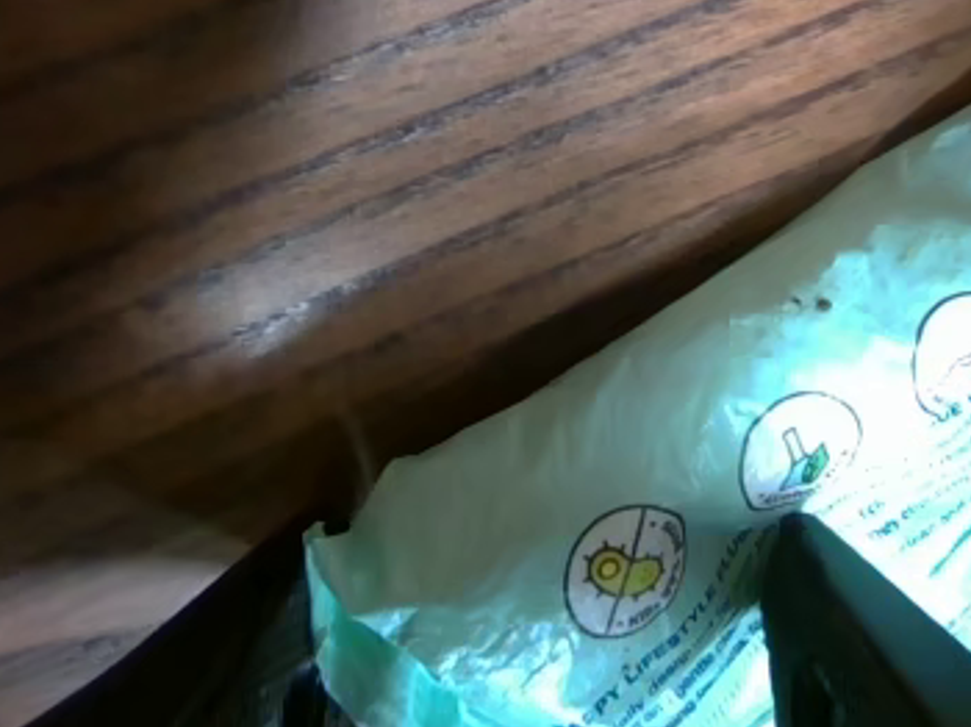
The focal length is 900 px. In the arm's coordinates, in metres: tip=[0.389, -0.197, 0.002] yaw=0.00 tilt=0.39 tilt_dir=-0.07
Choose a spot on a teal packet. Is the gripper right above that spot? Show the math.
Teal packet: at (536, 578)
Going straight down, the gripper lands at: (547, 556)
Offset right in the image ≈ -0.006 m
Offset up in the image ≈ 0.011 m (measured parallel to the ground, though from here the point appears below the landing spot)
Image right, in the arm's axes = (cos(yaw), sin(yaw)) = (cos(0.00), sin(0.00)) = (1.000, 0.000)
Image up, in the arm's axes = (-sin(yaw), cos(yaw)) = (0.000, 1.000)
Move = offset right × image right + offset up × image up = -0.006 × (1.000, 0.000) + 0.011 × (0.000, 1.000) = (-0.006, 0.011) m
Target = tip + move = (0.389, -0.197) + (-0.006, 0.011) = (0.383, -0.186) m
Distance to move = √((-0.006)² + 0.011²) = 0.013 m
Lined up (within 0.02 m)? 0.013 < 0.02, so yes
